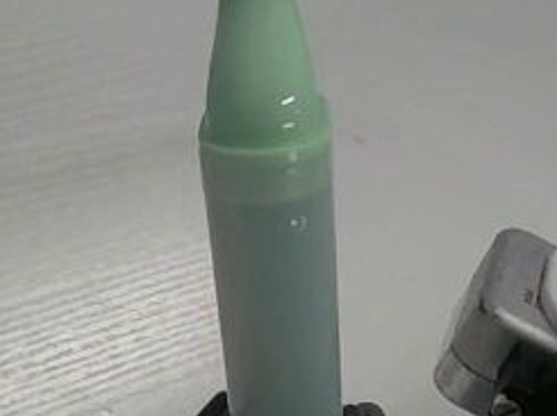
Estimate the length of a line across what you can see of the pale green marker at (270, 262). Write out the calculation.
Actual span ≈ 1.4 cm
Endpoints: (214, 265), (334, 260)
Span in the image = √((334 - 214)² + (265 - 260)²) = 120 px
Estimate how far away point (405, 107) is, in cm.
41.1
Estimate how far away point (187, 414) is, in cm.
30.1
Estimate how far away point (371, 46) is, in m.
0.417
